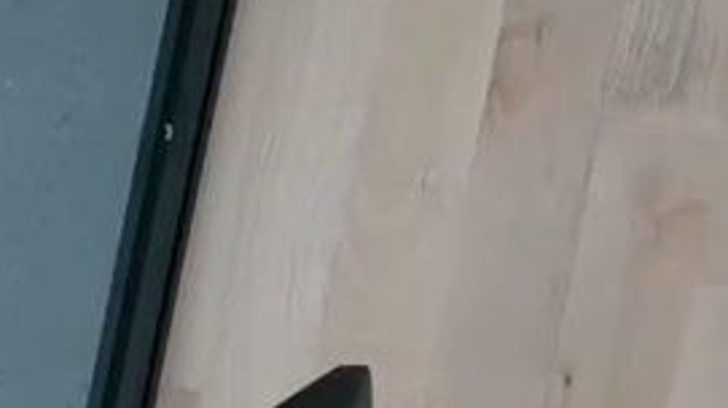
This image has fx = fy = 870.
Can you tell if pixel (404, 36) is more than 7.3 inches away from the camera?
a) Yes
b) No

a

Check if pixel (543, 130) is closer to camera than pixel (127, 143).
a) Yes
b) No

a

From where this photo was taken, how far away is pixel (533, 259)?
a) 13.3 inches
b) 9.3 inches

a

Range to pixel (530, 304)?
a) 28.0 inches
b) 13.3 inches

b

